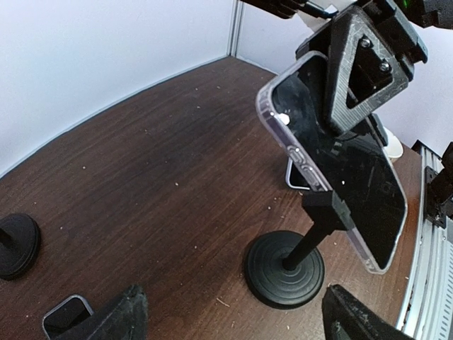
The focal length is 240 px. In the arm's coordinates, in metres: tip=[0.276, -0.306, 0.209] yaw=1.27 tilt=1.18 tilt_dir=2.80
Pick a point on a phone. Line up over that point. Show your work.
Phone: pixel (351, 166)
Where the gripper would land: (216, 336)
Offset right in the picture ≈ 0.067 m
Offset up in the picture ≈ 0.069 m
Picture right, in the arm's axes = (cos(yaw), sin(yaw)) = (cos(1.27), sin(1.27)) = (0.296, 0.955)
Picture up, in the arm's axes = (-sin(yaw), cos(yaw)) = (-0.955, 0.296)
Move = offset right · picture right + offset up · picture up = 0.067 · (0.296, 0.955) + 0.069 · (-0.955, 0.296) = (-0.046, 0.084) m
New position = tip + move = (0.276, -0.306) + (-0.046, 0.084) = (0.230, -0.222) m
Distance to move = √((-0.046)² + 0.084²) = 0.096 m
Lined up to begin with (within 0.02 m)? 0.096 ≥ 0.02, so no
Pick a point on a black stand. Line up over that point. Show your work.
Black stand: pixel (284, 260)
Where the gripper would land: (216, 336)
Offset right in the picture ≈ 0.081 m
Offset up in the picture ≈ 0.094 m
Picture right, in the arm's axes = (cos(yaw), sin(yaw)) = (cos(1.27), sin(1.27)) = (0.296, 0.955)
Picture up, in the arm's axes = (-sin(yaw), cos(yaw)) = (-0.955, 0.296)
Move = offset right · picture right + offset up · picture up = 0.081 · (0.296, 0.955) + 0.094 · (-0.955, 0.296) = (-0.066, 0.105) m
New position = tip + move = (0.276, -0.306) + (-0.066, 0.105) = (0.210, -0.201) m
Distance to move = √((-0.066)² + 0.105²) = 0.124 m
Lined up to begin with (within 0.02 m)? 0.124 ≥ 0.02, so no
